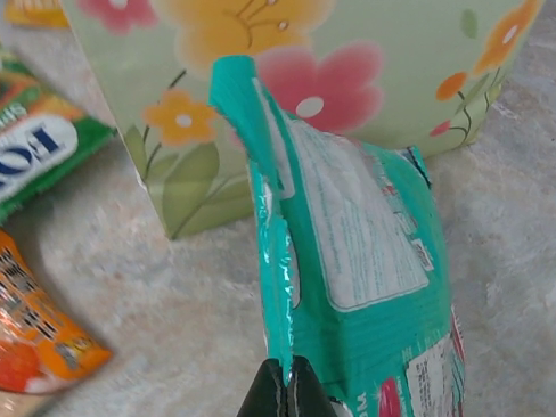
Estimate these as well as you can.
is the teal packet @ column 353, row 254 more distant from the lens than the point at column 230, row 263
Format: JSON
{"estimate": false}
Please compute the straight-line distance between the teal packet @ column 353, row 254 and the point at column 49, row 203. I need it in centimeters. Format: JSON
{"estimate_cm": 23.3}
What's the distance from my viewpoint to the point at column 329, row 48? I need it in centimeters. Format: JSON
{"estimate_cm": 16.5}
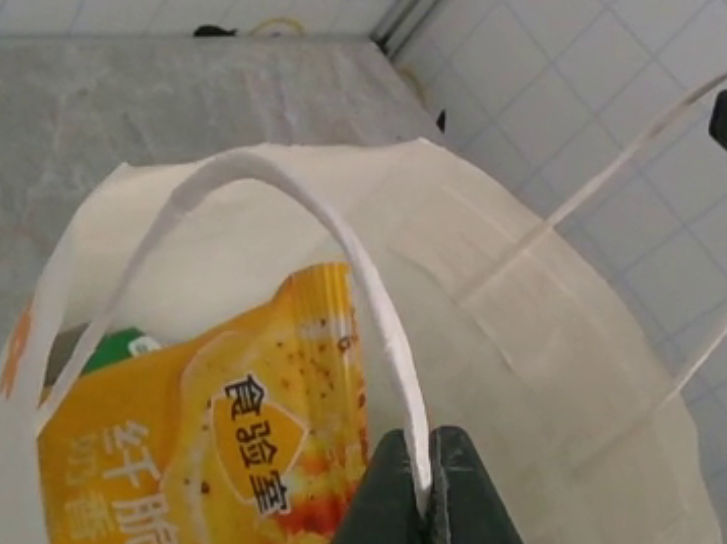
is the point at column 610, row 84 more distant from the lens than the point at column 124, row 65
Format: JSON
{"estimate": true}
Please compute the straight-line distance between the point at column 610, row 84 and the point at column 214, row 427. I need it in centimeters. Format: JSON
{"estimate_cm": 67.7}
What's the distance from my viewpoint to the point at column 516, row 216? I need it in centimeters. Format: JSON
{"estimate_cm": 28.2}
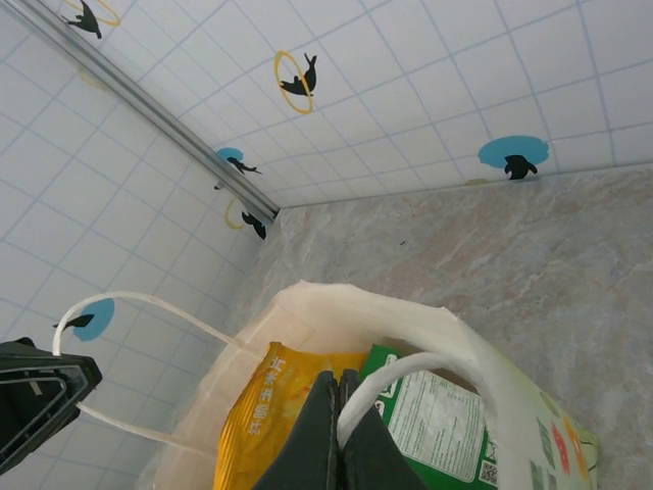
is the green snack packet @ column 429, row 419 more distant from the lens than the yellow-orange snack packet @ column 270, row 409
Format: JSON
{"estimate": true}
Please compute the straight-line distance between the point at column 206, row 63 and the green snack packet @ column 429, row 419. I need it in centimeters. Format: JSON
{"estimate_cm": 58.3}
What's the distance from my viewpoint to the point at column 539, row 232? I need it in centimeters. Format: JSON
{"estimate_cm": 46.7}
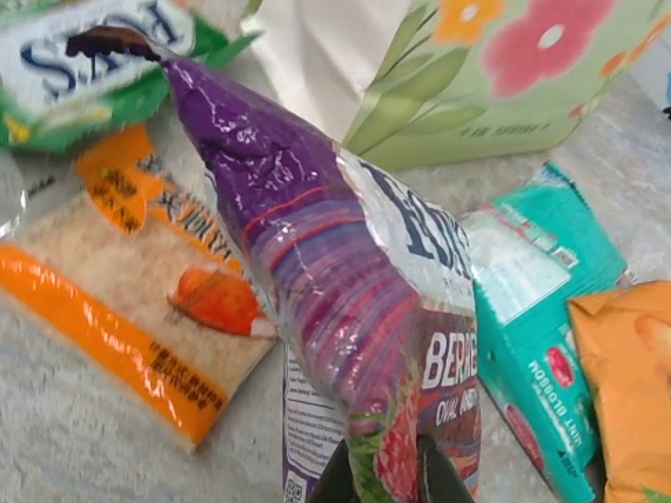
is the purple berry packet @ column 331, row 254 more distant from the lens than the point at column 455, row 339
Format: JSON
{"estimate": false}
Please compute the straight-line distance between the purple berry packet @ column 331, row 254 and the point at column 631, row 106. I need it in centimeters. Format: JSON
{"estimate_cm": 53.1}
What's the distance from my viewpoint to the point at column 469, row 178? I need it in centimeters. Format: JSON
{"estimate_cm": 31.9}
